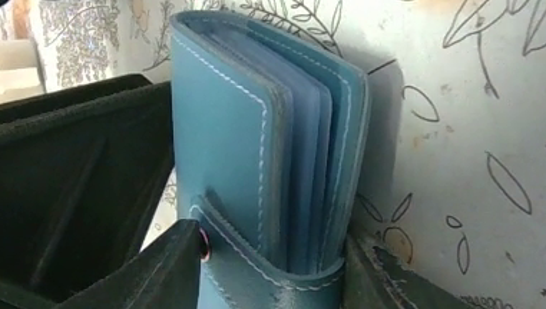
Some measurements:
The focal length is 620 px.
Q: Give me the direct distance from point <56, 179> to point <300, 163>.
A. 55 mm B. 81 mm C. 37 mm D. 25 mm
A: B
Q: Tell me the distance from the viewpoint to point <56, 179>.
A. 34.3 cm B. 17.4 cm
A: B
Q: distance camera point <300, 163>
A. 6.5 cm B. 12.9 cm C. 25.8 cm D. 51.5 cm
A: B
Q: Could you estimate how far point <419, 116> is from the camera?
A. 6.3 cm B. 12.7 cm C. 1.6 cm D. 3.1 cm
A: B
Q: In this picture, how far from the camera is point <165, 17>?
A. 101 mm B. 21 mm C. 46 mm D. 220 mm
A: D
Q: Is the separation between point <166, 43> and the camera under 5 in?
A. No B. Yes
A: A
